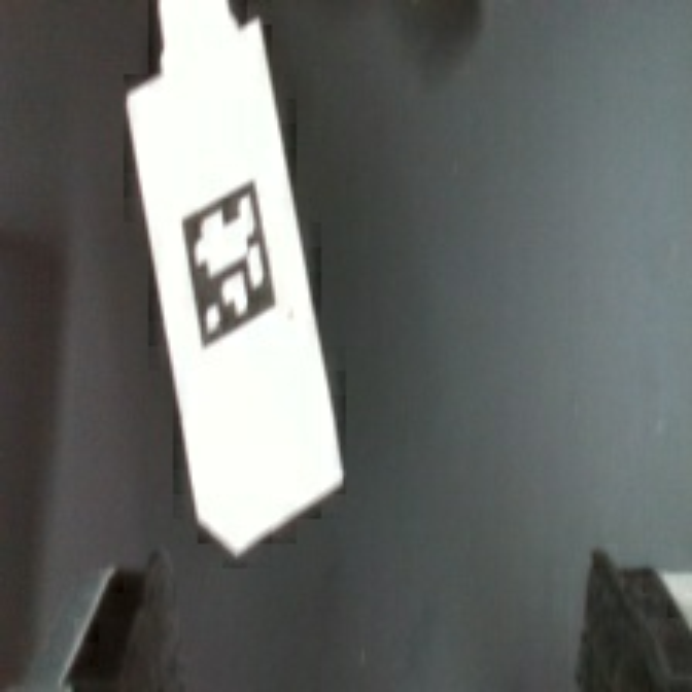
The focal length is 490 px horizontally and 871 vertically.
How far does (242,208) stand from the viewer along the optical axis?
0.125 metres

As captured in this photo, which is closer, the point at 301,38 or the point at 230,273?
the point at 230,273

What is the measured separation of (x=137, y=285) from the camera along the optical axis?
0.157 metres

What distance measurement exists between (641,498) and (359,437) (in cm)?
9.1

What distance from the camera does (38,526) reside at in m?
0.150

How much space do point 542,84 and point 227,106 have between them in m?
0.105

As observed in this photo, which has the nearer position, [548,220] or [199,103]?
[199,103]

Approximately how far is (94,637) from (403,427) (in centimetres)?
10.3

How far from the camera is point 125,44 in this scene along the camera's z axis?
0.530 ft

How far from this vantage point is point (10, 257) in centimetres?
15.6

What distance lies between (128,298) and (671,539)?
179 mm

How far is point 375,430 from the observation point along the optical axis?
15.6 centimetres

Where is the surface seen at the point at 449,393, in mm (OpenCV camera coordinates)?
(32, 10, 158)

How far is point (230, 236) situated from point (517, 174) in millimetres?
96

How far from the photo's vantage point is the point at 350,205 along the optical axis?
0.527ft

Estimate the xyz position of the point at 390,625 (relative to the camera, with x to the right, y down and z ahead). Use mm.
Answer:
(12, 50, 152)

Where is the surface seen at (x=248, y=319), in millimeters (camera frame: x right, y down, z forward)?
(-26, -3, 123)

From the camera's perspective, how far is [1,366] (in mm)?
153

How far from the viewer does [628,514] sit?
0.514 feet

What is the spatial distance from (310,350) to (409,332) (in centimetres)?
4.6

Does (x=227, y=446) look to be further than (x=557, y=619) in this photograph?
No
